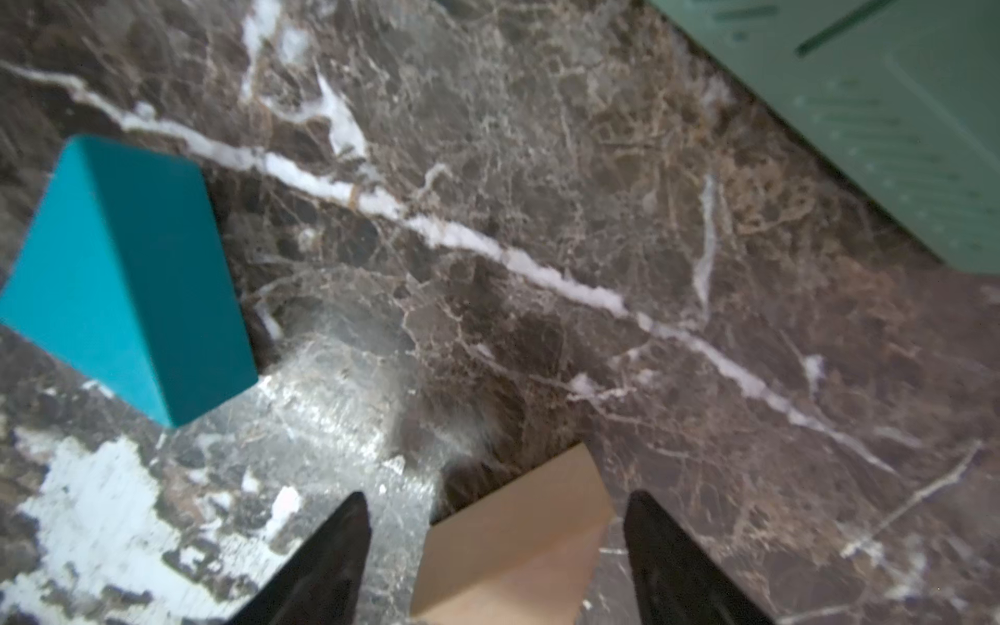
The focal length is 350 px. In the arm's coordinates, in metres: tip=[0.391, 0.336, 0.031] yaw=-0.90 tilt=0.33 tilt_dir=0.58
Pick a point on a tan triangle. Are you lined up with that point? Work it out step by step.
Tan triangle: at (514, 552)
Going straight down, the gripper lands at: (497, 484)
Gap right in the image ≈ 0.004 m
Gap up in the image ≈ -0.006 m
Image right, in the arm's axes = (cos(yaw), sin(yaw)) = (cos(-0.90), sin(-0.90)) = (0.622, -0.783)
Image up, in the arm's axes = (-sin(yaw), cos(yaw)) = (0.783, 0.622)
Move = gap right × image right + gap up × image up = 0.004 × (0.622, -0.783) + (-0.006) × (0.783, 0.622) = (-0.002, -0.007) m
Target = tip + move = (0.391, 0.336) + (-0.002, -0.007) = (0.389, 0.329) m
Distance to move = √((-0.002)² + (-0.007)²) = 0.007 m
Lined up (within 0.02 m)? 0.007 < 0.02, so yes
